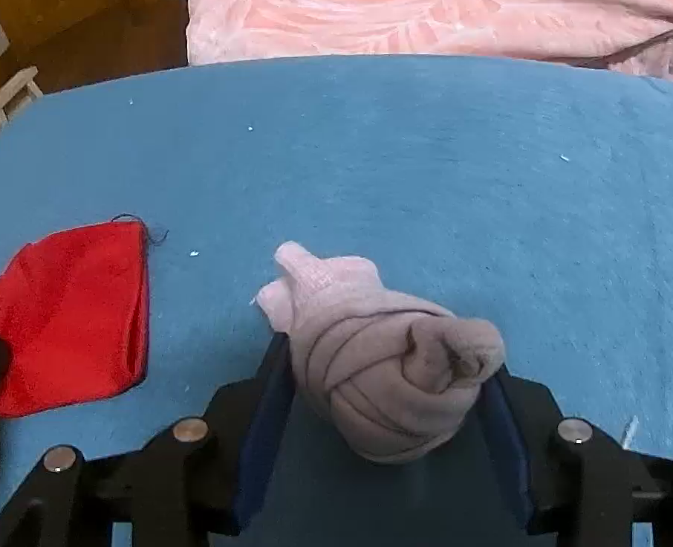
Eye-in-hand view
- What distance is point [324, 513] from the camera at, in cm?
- ~11.4 centimeters
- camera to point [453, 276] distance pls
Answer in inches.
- ~5.9 inches
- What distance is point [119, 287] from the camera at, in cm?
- ~16.6 centimeters
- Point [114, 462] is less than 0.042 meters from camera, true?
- no
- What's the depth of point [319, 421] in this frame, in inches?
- ~5.1 inches
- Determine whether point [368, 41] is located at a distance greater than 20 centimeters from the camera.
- yes
